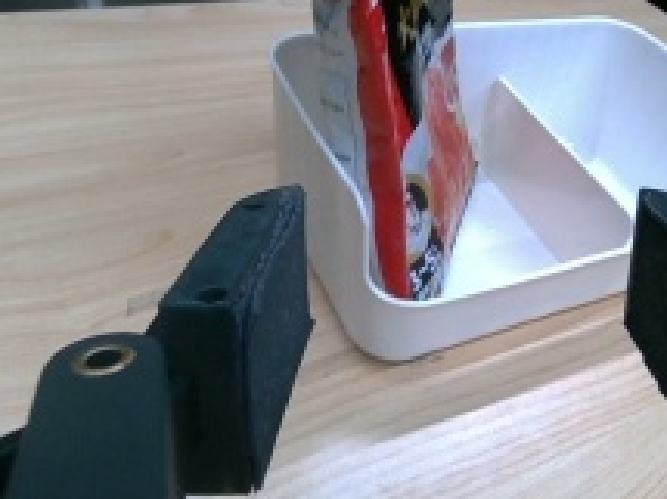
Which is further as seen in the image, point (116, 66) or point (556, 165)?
point (116, 66)

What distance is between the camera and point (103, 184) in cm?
36.2

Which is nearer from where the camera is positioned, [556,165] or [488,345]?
[488,345]

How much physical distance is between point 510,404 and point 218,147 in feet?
0.716

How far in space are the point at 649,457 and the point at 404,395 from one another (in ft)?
0.363

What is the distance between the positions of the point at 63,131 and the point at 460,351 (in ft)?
0.814

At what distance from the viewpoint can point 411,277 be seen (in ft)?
0.950

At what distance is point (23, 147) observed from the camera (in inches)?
14.75

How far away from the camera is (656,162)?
385 millimetres

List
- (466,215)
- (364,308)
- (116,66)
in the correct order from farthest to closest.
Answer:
(116,66), (466,215), (364,308)

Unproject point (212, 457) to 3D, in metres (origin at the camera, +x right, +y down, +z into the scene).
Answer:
(-0.013, 0.023, 0.079)

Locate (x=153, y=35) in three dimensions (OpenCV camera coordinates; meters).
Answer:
(-0.124, -0.149, 0.475)

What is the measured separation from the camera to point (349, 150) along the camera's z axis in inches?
9.88

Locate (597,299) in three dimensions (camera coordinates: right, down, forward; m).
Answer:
(0.141, 0.027, 0.348)

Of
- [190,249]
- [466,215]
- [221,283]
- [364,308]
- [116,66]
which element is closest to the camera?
[221,283]

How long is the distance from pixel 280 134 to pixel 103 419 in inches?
10.52

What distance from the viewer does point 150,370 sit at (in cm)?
6.8

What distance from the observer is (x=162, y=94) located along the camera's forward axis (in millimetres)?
426

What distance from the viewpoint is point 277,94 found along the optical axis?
301 millimetres

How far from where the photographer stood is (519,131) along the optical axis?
1.186 ft

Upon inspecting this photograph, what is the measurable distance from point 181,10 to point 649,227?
47.8cm

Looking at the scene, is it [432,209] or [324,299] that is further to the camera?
[324,299]

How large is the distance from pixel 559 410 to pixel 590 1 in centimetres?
50.0
